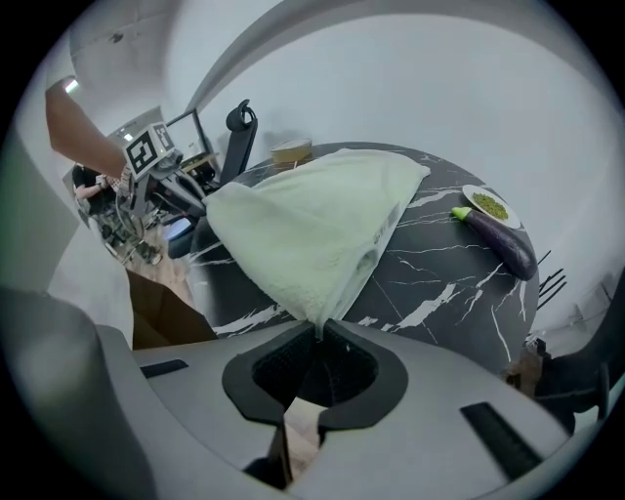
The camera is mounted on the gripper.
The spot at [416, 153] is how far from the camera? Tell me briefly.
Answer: From the viewpoint of this photo, the spot at [416, 153] is 44.1 cm away.
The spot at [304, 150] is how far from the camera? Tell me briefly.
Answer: From the viewpoint of this photo, the spot at [304, 150] is 44.7 cm away.
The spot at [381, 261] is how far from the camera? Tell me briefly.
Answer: From the viewpoint of this photo, the spot at [381, 261] is 16.0 cm away.
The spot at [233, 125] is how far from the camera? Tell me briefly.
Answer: From the viewpoint of this photo, the spot at [233, 125] is 69.5 cm away.
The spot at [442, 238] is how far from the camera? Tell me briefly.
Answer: From the viewpoint of this photo, the spot at [442, 238] is 17.1 cm away.
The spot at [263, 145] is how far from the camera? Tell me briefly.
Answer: From the viewpoint of this photo, the spot at [263, 145] is 103.8 cm away.
